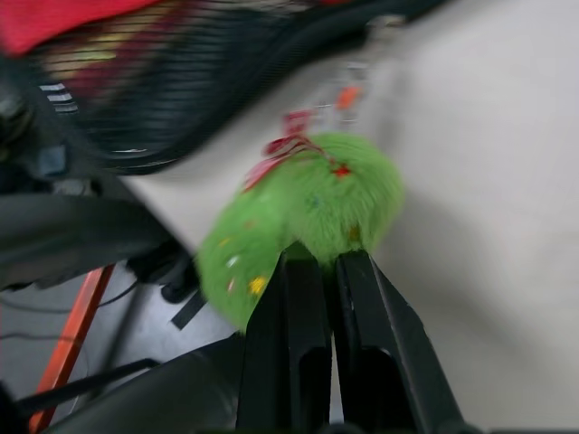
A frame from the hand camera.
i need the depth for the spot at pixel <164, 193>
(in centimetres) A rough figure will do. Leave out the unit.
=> 16
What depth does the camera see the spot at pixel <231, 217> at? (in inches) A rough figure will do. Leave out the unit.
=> 5
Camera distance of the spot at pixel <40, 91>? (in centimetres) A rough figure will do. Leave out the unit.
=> 15
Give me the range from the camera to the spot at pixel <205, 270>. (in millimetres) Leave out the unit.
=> 114
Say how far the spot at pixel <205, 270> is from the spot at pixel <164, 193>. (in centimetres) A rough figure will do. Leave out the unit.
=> 7
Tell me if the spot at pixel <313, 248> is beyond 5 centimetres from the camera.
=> yes
